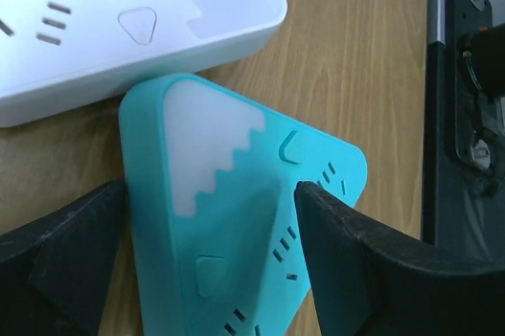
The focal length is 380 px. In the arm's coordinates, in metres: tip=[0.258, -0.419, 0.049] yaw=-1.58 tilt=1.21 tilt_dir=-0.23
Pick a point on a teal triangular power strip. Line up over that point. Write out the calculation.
Teal triangular power strip: pixel (232, 237)
Spot straight below the gripper: (210, 186)
Gap right in the picture ≈ 0.005 m
Gap up in the picture ≈ -0.020 m
Picture right, in the arm's axes = (cos(yaw), sin(yaw)) = (cos(-1.58), sin(-1.58)) = (-0.009, -1.000)
Picture up, in the arm's axes = (-sin(yaw), cos(yaw)) = (1.000, -0.009)
Move = gap right × picture right + gap up × picture up = 0.005 × (-0.009, -1.000) + (-0.020) × (1.000, -0.009) = (-0.020, -0.005) m
Target = tip + move = (0.258, -0.419) + (-0.020, -0.005) = (0.238, -0.424) m
Length of the move = √((-0.020)² + (-0.005)²) = 0.021 m
Lined up before the move (within 0.02 m)? 0.021 ≥ 0.02, so no
